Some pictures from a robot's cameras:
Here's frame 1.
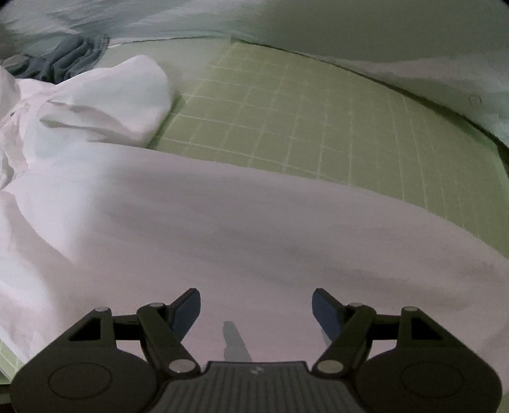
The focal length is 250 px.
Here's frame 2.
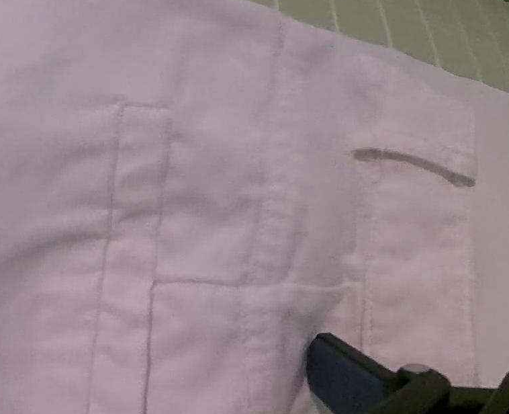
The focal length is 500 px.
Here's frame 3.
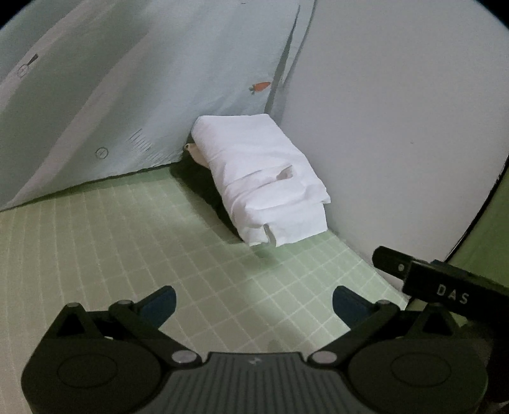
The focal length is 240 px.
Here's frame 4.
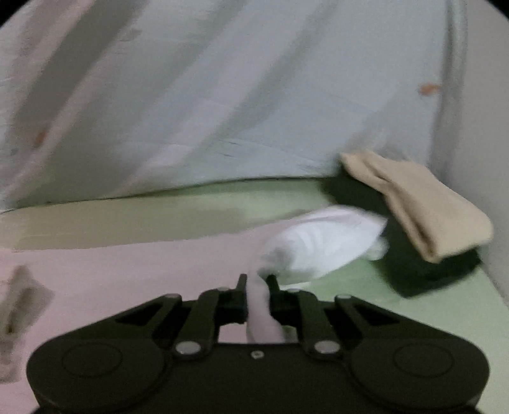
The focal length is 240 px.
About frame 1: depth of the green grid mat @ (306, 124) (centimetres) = 31.3
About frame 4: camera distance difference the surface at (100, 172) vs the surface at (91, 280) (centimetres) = 12.5
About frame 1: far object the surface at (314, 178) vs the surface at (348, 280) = surface at (314, 178)
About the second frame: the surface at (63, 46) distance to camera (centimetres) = 13.9
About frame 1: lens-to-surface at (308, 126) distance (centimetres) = 31.2
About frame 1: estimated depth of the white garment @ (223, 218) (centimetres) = 24.0
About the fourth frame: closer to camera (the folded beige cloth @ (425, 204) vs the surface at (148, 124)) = folded beige cloth @ (425, 204)
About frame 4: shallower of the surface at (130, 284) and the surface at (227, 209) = surface at (130, 284)
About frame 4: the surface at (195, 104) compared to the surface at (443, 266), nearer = surface at (443, 266)
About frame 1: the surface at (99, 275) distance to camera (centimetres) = 20.1
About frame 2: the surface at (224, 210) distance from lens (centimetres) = 13.8
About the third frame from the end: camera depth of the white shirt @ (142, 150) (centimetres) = 13.4
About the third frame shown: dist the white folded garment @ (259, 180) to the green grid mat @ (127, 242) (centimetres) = 25.7
